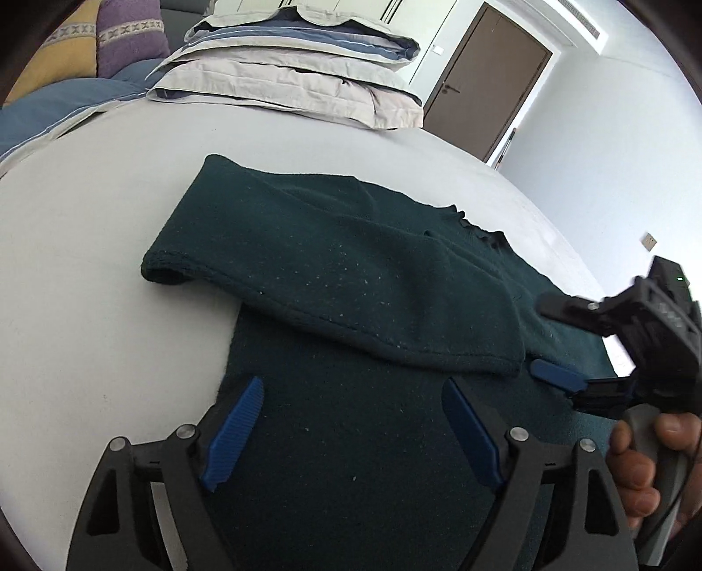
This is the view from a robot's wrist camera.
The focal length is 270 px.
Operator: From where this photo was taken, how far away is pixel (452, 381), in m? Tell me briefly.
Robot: About 0.104 m.
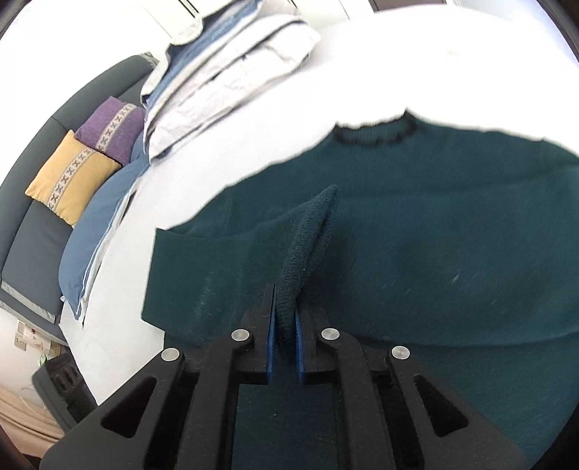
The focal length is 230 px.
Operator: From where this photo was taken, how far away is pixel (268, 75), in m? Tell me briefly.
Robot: About 0.498 m.
